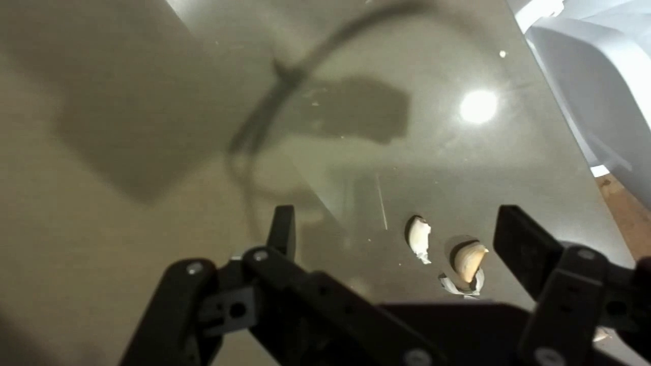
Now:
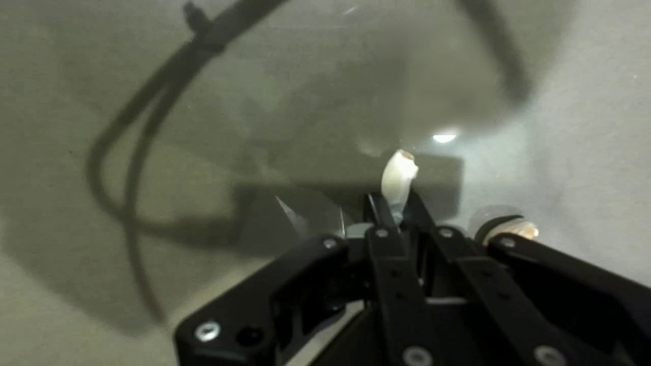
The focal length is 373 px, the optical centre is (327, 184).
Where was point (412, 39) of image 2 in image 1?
[395, 156]
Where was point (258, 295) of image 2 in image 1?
on the gripper
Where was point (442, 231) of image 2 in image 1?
on the gripper
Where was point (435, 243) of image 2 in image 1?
on the gripper
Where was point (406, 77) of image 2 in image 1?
[394, 175]
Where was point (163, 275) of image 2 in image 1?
hidden
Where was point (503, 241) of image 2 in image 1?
on the gripper
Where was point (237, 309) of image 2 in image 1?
on the gripper
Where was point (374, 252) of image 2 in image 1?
on the gripper
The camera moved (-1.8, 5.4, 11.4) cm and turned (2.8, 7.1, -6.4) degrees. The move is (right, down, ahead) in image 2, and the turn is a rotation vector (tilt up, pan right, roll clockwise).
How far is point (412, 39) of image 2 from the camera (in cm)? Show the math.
In image 1: (395, 156)
Lens distortion: small
Without the rotation = (395, 156) rotated by (-2.8, -7.1, 6.4) degrees = (350, 180)
Shift in y = 180 − 39 = 141 px
Pixels from centre = 180 − 184 = -4 px
Depth = (focal length × move down − pixels from centre × move ahead) ÷ shift = (373 × 5.4 − (-4) × 11.4) ÷ 141 = (2014.2 − (-45.6)) ÷ 141 = 2059.8 ÷ 141 = 14.6 cm
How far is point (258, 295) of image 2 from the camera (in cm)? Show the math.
In image 1: it moves with the camera, so can't triangulate
Depth by eye ≈ 9.7 cm
